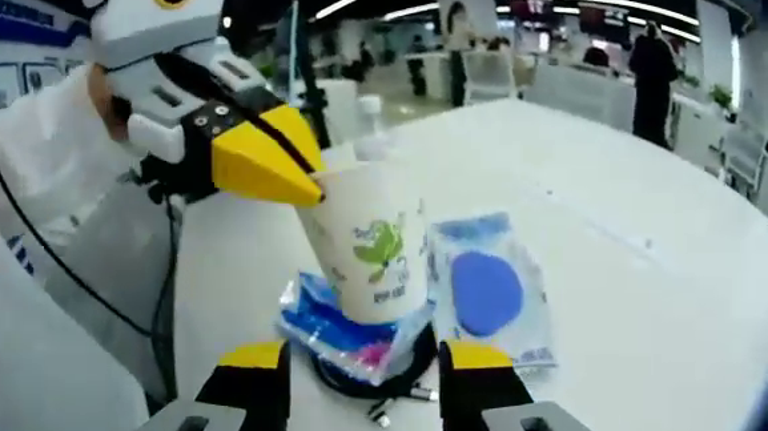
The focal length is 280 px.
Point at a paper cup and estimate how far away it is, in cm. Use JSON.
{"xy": [373, 254], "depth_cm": 13.0}
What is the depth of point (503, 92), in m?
2.029
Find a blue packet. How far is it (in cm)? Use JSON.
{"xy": [345, 334], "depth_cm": 23.6}
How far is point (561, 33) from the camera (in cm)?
221.3
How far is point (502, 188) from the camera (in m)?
0.429
